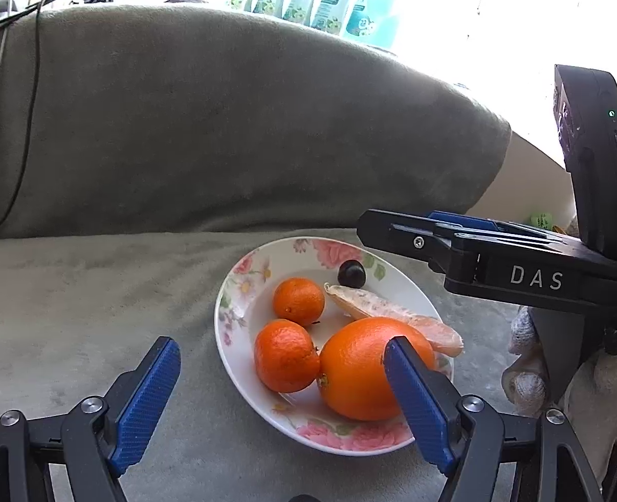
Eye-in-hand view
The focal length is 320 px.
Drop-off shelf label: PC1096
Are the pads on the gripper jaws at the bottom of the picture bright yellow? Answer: No, those pads are blue.
Range to the floral plate at (233, 294)? Answer in centimetres. Roughly is fine. Answer in JSON. Answer: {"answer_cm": 20}
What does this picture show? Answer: A plate of fruit sits on a grey cloth-covered surface, with black gripper jaws around it and some bottles along the top edge.
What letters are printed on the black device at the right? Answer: The letters DAS are printed on it.
I need the actual distance from the dark plum-like fruit at (350, 272) to the floral plate at (233, 294), not the on-screen one. Answer in centimetres. Roughly is fine. Answer in JSON. Answer: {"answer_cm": 10}
What's the 3D distance the peeled pomelo segment at (370, 301) to the spot at (312, 327)? Answer in centimetres. Roughly is fine. Answer in JSON. Answer: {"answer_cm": 5}
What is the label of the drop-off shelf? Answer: It is PC1096.
